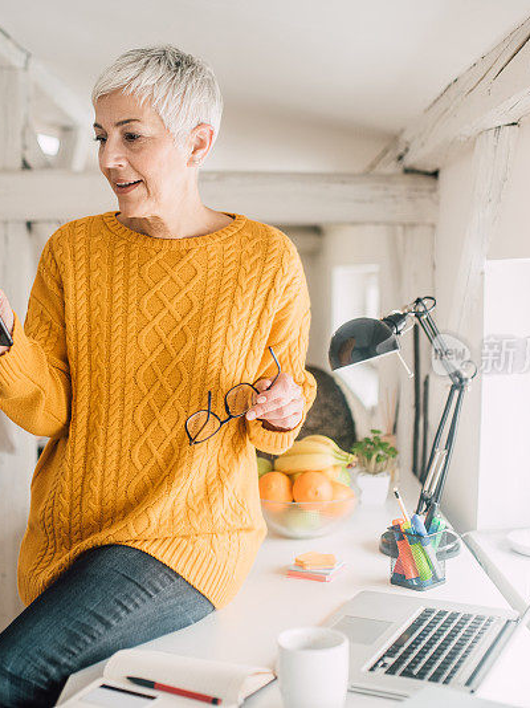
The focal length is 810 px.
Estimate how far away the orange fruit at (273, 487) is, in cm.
185.4
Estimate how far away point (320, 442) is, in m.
2.072
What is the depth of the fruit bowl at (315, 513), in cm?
181.2
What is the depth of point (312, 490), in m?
1.821
